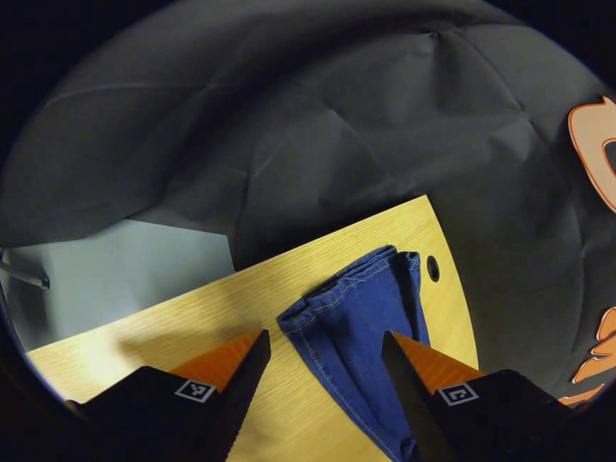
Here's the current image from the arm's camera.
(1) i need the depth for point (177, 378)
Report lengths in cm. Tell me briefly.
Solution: Point (177, 378) is at a depth of 6.8 cm.
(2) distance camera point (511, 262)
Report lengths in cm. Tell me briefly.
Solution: Looking through the camera, point (511, 262) is about 39.0 cm away.
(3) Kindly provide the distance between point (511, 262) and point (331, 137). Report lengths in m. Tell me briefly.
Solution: The straight-line distance between point (511, 262) and point (331, 137) is 0.588 m.
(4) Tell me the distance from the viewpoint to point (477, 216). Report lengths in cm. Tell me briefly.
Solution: Point (477, 216) has a depth from the camera of 44.9 cm.
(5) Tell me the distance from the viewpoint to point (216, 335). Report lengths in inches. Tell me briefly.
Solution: The distance between the lens and point (216, 335) is 5.9 in.
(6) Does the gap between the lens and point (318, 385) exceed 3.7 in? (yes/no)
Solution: yes
